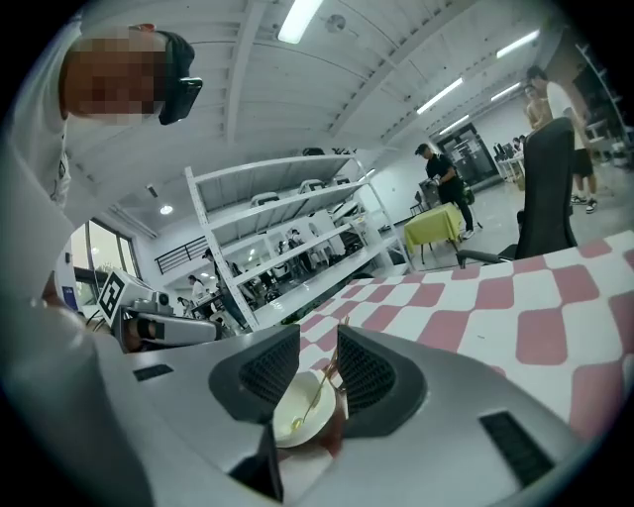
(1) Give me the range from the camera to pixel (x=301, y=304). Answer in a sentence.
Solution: It's about 1.11 m away.
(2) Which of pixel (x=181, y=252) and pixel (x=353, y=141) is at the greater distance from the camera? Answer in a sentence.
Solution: The farther one is pixel (x=181, y=252).
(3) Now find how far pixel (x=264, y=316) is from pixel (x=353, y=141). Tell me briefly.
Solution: Around 3.72 m, point to point.
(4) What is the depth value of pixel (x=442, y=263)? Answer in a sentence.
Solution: The camera is 1.72 m from pixel (x=442, y=263).
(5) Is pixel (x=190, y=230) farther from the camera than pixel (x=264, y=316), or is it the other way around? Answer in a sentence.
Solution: Pixel (x=190, y=230) is the more distant one.
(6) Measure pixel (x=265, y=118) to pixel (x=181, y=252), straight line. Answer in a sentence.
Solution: That's roughly 6.93 m.
